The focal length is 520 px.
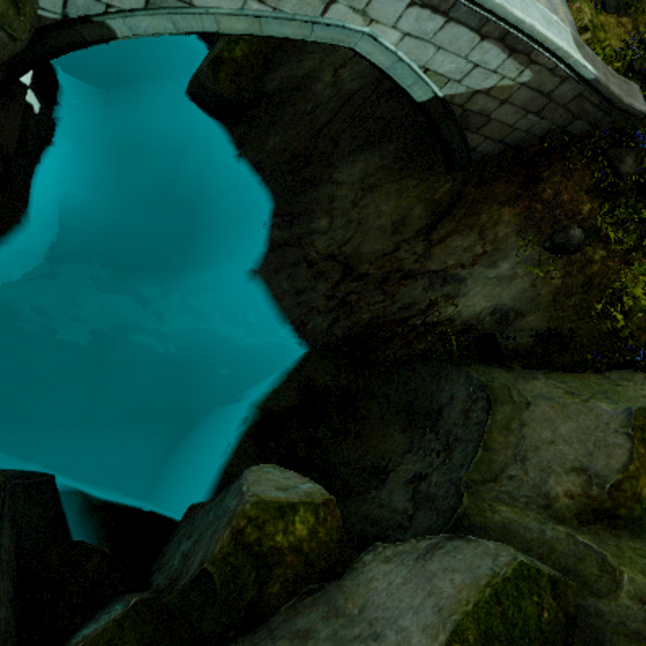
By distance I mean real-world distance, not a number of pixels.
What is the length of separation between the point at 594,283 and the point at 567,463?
12.9ft

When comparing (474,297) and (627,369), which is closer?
(627,369)

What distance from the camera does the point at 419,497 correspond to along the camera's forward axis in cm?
928

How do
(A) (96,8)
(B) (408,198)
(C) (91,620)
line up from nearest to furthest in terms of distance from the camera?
1. (A) (96,8)
2. (C) (91,620)
3. (B) (408,198)

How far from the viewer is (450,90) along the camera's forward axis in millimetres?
8721

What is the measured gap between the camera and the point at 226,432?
1241 cm

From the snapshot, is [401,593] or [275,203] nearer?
[401,593]

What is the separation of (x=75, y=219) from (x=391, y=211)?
817 centimetres

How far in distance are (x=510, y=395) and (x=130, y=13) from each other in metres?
8.81

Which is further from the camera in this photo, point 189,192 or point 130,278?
point 189,192

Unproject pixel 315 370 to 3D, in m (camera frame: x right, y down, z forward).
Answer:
(-0.13, 1.06, 12.82)

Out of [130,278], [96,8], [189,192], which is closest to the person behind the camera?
[96,8]

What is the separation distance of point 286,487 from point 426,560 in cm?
227

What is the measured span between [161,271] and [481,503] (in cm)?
1036

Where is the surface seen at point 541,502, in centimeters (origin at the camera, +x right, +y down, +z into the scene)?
(323, 257, 778)

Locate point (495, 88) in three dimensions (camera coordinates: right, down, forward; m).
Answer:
(3.13, -4.26, 8.71)

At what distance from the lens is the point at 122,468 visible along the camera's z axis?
1260 cm

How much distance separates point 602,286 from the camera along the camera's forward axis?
9.97 metres

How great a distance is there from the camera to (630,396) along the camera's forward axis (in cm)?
882

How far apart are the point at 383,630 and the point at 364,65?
11.4 metres

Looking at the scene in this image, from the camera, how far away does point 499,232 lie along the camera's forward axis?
10831mm

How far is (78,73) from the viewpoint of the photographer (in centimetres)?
1508

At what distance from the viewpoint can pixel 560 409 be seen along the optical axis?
8797 millimetres
